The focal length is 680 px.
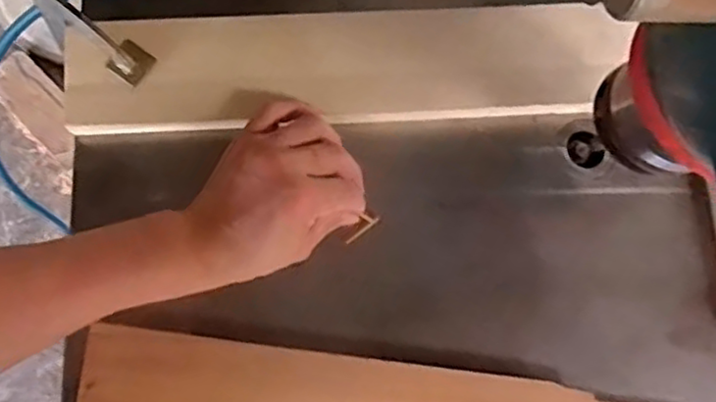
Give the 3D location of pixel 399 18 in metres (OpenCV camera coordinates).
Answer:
(0.031, -0.140, 0.523)

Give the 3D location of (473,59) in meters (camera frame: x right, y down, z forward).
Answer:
(0.086, -0.109, 0.531)

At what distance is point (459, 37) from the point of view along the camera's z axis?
532 mm

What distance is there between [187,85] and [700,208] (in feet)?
1.33

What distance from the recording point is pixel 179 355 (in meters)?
0.47

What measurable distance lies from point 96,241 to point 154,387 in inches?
4.62

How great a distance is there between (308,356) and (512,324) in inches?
6.06

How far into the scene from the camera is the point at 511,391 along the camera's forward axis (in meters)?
0.50

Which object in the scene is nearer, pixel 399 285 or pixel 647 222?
pixel 399 285

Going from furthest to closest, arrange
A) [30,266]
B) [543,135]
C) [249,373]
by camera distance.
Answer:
[543,135]
[249,373]
[30,266]

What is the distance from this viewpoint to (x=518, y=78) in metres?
0.53

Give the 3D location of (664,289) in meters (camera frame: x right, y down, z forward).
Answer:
(0.231, 0.066, 0.563)

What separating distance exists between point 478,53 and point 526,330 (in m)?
0.21

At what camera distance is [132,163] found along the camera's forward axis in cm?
50.9

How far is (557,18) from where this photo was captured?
1.793ft

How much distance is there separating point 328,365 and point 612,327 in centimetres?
22.1

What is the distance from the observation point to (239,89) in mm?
493

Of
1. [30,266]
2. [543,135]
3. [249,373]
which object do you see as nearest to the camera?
[30,266]

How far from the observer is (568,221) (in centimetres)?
55.7

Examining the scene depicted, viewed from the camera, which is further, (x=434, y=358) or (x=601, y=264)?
(x=601, y=264)

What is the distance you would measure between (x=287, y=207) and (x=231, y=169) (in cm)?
5.3

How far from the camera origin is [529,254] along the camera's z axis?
54.4 centimetres

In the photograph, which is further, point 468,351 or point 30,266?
point 468,351
